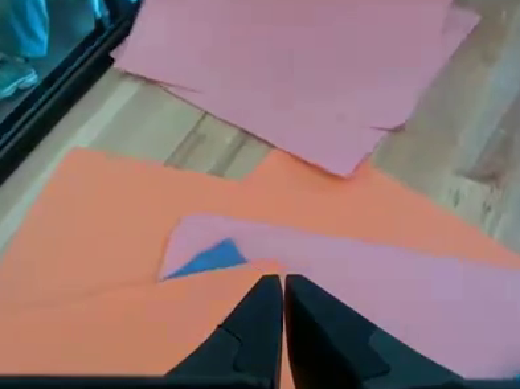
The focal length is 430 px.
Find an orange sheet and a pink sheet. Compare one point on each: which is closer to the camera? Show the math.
Orange sheet: at (126, 331), depth ≈ 31.5 cm
Pink sheet: at (323, 46), depth ≈ 43.3 cm
Compare the depths: 31.5 < 43.3
Closer: orange sheet
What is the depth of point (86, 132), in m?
0.43
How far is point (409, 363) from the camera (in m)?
0.06
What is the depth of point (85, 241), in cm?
36.6
